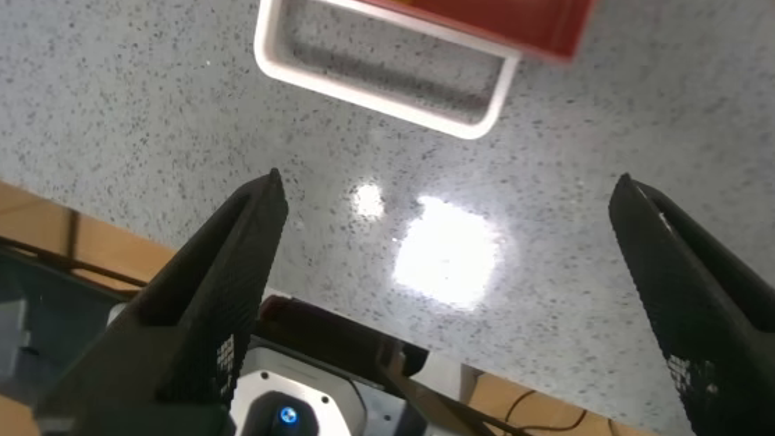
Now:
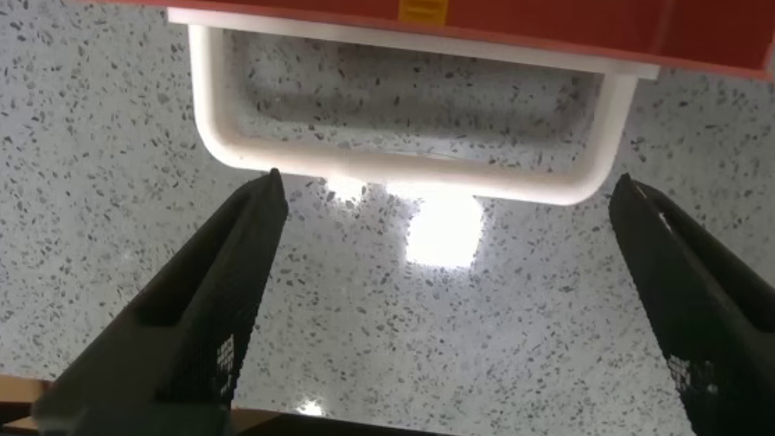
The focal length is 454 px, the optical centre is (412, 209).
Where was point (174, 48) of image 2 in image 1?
[251, 5]
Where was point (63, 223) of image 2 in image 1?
[152, 108]
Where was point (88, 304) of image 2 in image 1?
[151, 169]
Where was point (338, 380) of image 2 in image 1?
[306, 265]
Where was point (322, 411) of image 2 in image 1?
[289, 289]
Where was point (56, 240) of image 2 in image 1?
[144, 119]
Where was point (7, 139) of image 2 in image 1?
[135, 45]
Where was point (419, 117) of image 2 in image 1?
[394, 78]
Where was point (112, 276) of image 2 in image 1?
[172, 152]
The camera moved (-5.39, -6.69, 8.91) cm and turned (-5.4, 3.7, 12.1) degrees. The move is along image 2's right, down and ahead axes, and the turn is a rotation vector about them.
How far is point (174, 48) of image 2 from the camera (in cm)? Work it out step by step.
In image 1: (251, 5)
Lens distortion: small
Without the rotation = (251, 5) rotated by (5.4, -3.7, -12.1) degrees = (162, -10)
Shift in y = -10 − 48 = -58 px
Pixels from centre = -10 − 209 = -219 px
Depth = (focal length × move down − pixels from centre × move ahead) / shift = (454 × (-6.69) − (-219) × 8.91) / (-58) = (-3037.26 − (-1951.29)) / (-58) = -1085.97 / (-58) = 18.7 cm
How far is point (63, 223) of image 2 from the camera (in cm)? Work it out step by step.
In image 1: (152, 108)
Lens distortion: small
Without the rotation = (152, 108) rotated by (5.4, -3.7, -12.1) degrees = (84, 121)
Shift in y = 121 − 223 = -102 px
Pixels from centre = 121 − 209 = -88 px
Depth = (focal length × move down − pixels from centre × move ahead) / shift = (454 × (-6.69) − (-88) × 8.91) / (-102) = (-3037.26 − (-784.08)) / (-102) = -2253.18 / (-102) = 22.1 cm
